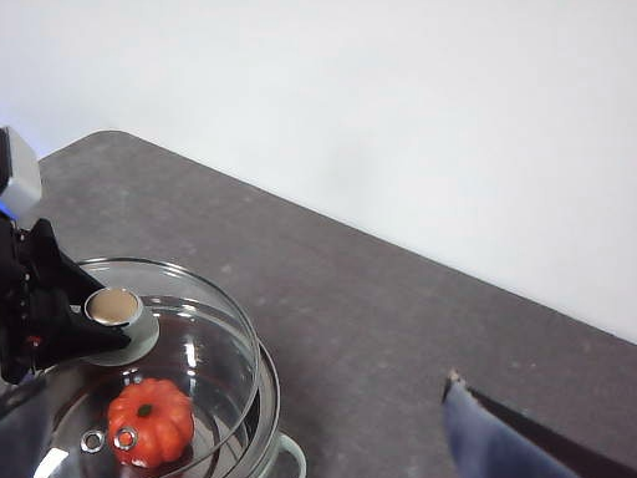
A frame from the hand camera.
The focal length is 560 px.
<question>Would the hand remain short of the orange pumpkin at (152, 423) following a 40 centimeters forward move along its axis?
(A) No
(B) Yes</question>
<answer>A</answer>
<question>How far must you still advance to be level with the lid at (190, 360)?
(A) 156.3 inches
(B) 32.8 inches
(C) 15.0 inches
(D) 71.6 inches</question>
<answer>C</answer>
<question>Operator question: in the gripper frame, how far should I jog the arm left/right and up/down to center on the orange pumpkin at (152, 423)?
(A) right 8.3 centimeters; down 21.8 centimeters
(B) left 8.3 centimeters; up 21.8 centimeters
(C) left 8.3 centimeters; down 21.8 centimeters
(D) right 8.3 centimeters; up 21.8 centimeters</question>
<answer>C</answer>
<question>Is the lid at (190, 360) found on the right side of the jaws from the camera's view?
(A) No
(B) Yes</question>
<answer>A</answer>
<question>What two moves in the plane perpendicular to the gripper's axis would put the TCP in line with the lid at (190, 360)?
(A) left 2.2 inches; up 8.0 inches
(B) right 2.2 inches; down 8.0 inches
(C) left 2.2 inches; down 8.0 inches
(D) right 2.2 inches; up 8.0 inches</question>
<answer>C</answer>
